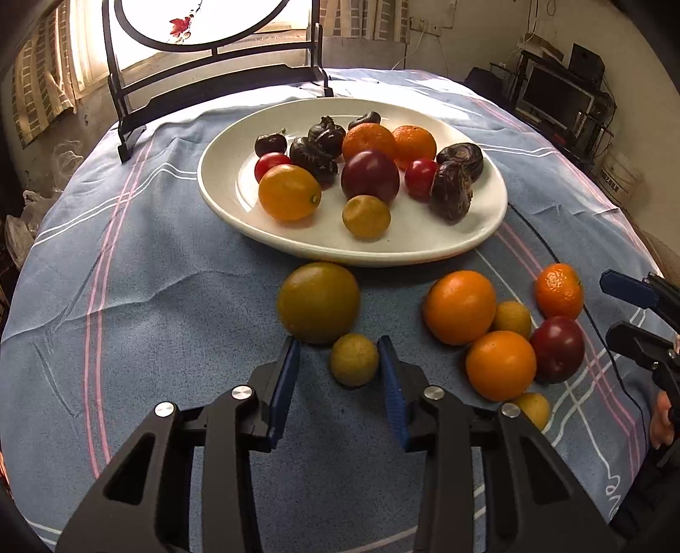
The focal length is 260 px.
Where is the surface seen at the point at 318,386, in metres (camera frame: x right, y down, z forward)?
(-0.009, 0.050, 0.115)

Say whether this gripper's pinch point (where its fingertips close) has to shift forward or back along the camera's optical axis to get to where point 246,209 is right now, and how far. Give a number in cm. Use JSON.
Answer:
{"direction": "forward", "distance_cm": 4.0}

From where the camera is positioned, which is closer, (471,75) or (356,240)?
(356,240)

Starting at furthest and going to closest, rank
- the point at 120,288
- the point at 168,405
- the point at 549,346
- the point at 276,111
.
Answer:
the point at 276,111 → the point at 120,288 → the point at 549,346 → the point at 168,405

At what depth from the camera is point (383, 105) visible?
26.0cm

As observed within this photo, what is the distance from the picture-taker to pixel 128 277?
0.143 metres

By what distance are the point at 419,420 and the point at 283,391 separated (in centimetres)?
4.7

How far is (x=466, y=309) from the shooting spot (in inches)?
4.32

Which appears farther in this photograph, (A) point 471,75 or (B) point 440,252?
(A) point 471,75

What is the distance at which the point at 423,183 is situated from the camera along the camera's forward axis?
6.89 inches

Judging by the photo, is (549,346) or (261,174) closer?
(549,346)

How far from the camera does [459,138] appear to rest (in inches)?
8.84

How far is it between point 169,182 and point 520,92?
1.789m

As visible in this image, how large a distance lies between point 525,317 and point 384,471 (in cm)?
10.8

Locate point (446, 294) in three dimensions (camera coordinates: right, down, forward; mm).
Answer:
(51, 7, 115)

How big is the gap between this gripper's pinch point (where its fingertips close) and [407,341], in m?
0.037

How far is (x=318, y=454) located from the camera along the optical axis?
0.318ft

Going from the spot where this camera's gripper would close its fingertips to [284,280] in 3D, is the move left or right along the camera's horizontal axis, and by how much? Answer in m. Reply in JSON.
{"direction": "left", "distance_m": 0.030}

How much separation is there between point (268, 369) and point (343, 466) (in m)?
0.056

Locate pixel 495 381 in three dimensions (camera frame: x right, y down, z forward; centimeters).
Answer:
(7.2, 4.6, 9.6)

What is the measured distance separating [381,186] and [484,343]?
0.113 m

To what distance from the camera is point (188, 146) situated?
24.9 centimetres

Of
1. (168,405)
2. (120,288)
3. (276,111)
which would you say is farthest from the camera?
(276,111)

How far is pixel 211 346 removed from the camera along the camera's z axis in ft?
0.404

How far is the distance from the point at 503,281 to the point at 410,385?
12.4cm

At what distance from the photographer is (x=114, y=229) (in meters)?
0.171

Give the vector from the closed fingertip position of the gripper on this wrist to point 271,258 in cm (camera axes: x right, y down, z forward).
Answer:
(-4.0, -4.7, 2.6)
